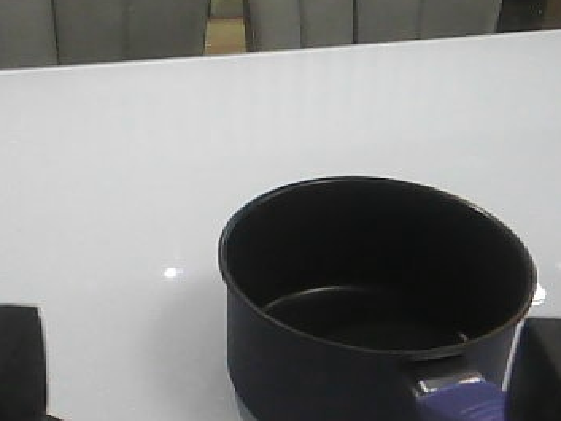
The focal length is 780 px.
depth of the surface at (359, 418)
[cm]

38.0 centimetres.

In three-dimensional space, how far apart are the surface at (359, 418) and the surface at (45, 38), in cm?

109.5 centimetres.

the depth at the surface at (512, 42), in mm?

1010 millimetres.

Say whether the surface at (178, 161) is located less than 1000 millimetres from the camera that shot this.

Yes.

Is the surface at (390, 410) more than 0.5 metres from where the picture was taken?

No.

